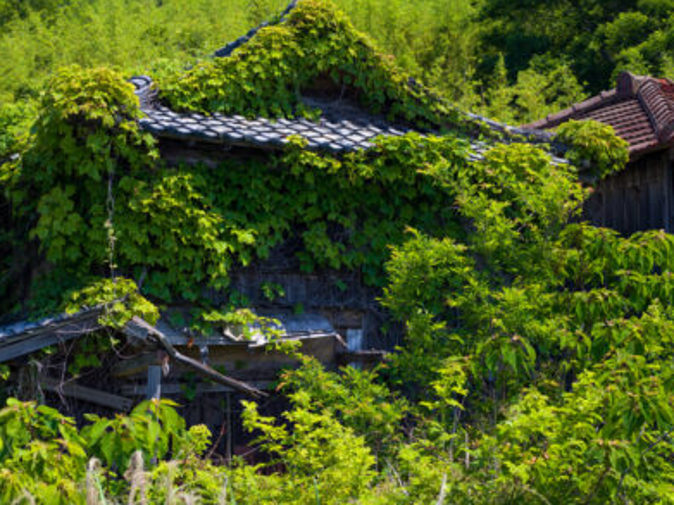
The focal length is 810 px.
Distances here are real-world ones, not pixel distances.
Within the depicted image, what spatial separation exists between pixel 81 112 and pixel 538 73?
1782 centimetres

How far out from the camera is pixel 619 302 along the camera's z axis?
538 centimetres

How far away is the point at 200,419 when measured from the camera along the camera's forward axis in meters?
8.18

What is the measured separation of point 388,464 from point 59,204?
4.52 m

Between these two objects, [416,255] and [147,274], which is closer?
[416,255]

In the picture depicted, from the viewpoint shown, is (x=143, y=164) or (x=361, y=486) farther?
(x=143, y=164)

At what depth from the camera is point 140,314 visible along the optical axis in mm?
7366

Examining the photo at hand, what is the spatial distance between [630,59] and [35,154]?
1849cm

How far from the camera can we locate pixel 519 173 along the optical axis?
324 inches

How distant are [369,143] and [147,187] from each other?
2647 millimetres

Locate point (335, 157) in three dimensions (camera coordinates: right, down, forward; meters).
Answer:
(-0.05, -1.02, 9.12)

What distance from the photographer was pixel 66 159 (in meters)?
7.70

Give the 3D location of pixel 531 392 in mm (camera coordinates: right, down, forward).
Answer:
(1024, 753, 4471)

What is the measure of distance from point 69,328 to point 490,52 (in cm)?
2048

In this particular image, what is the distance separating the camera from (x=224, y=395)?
8.36 m

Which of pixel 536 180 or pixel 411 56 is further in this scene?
pixel 411 56

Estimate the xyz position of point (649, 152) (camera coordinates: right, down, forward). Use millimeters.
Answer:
(4852, -1523, 13946)

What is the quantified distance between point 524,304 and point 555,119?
1129 centimetres

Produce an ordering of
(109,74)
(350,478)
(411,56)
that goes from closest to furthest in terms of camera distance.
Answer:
(350,478) → (109,74) → (411,56)

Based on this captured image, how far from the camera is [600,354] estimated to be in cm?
515

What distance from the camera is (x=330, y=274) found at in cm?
914

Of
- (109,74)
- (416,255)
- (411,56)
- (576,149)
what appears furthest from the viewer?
(411,56)

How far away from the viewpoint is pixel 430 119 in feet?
34.0
